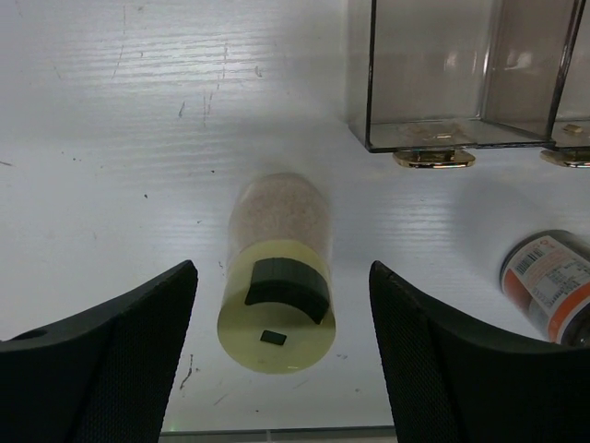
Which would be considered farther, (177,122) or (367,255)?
(367,255)

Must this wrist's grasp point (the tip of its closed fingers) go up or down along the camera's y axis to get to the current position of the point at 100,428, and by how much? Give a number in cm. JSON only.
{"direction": "down", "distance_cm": 2.9}

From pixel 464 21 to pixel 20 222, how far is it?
29.4 centimetres

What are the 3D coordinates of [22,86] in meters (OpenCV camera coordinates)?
(-0.153, -0.078, 0.201)

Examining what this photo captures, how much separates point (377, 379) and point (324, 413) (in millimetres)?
58

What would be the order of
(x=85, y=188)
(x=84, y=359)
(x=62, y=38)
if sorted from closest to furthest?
(x=84, y=359)
(x=62, y=38)
(x=85, y=188)

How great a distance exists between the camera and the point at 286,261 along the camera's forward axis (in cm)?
14.3

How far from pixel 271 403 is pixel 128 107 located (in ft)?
0.83

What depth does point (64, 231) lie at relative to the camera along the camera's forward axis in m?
0.24

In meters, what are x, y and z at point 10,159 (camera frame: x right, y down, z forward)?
(-0.173, -0.040, 0.217)

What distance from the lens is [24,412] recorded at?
0.06 metres

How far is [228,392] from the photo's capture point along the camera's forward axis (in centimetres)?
30.0

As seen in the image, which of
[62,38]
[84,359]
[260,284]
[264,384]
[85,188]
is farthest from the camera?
[264,384]

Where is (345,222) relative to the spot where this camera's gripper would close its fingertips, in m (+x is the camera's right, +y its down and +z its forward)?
(0.039, -0.018, 0.090)

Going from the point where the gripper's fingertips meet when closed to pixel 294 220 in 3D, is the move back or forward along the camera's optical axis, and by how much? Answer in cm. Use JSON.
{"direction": "forward", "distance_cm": 2.9}

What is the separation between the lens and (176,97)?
0.673 feet

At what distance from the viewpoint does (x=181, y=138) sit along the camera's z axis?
215mm

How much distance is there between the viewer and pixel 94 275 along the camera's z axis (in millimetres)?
252

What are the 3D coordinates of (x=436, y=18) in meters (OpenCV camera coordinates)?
(0.075, -0.110, 0.191)

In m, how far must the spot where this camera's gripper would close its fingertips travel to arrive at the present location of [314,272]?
0.01

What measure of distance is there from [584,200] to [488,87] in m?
0.11

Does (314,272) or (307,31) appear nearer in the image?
(314,272)

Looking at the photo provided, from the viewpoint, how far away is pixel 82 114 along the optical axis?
20.8 cm

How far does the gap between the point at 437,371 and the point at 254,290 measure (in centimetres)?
7.3

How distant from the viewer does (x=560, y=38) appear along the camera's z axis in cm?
14.7

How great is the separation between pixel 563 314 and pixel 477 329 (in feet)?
0.53

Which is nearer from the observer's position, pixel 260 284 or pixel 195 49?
pixel 260 284
